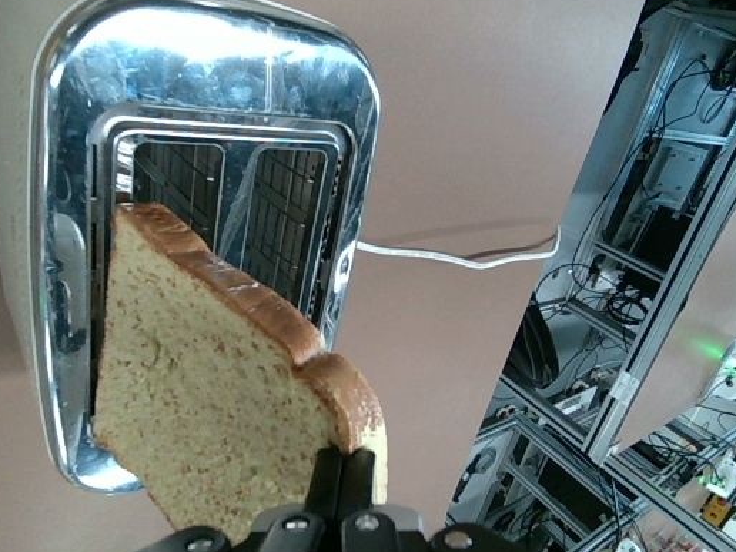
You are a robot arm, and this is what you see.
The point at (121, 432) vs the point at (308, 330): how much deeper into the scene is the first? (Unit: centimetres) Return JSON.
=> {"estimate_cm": 6.3}
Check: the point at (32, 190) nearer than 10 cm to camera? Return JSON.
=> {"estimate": false}
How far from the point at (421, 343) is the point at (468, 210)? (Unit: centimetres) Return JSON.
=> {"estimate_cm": 17.9}
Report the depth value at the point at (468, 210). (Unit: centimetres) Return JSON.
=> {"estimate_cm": 62.9}
